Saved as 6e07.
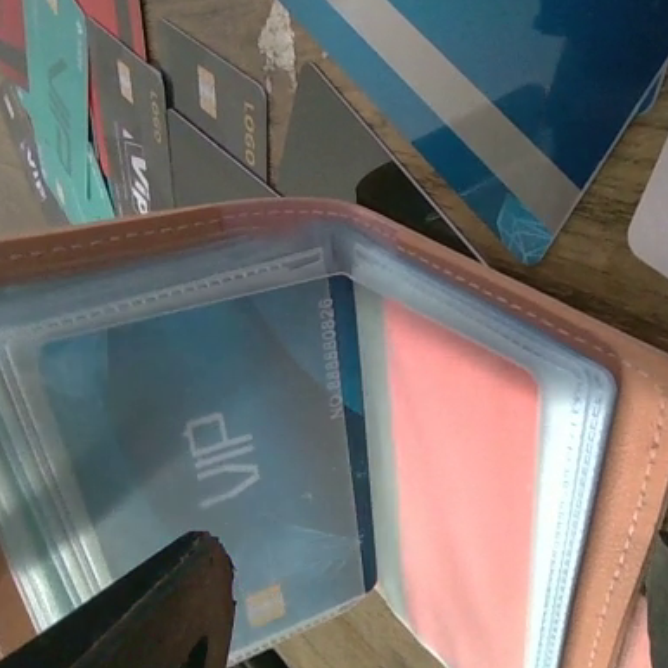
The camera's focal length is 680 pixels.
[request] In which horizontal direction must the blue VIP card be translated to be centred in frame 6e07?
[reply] Left
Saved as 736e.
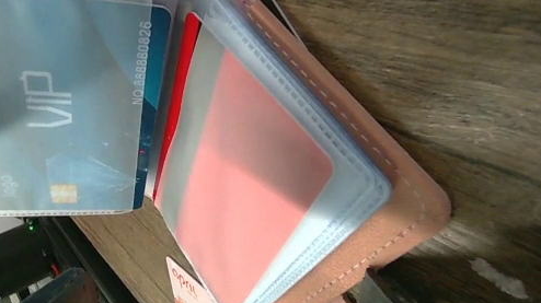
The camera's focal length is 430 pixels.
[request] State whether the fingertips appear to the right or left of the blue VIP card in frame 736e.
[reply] Right
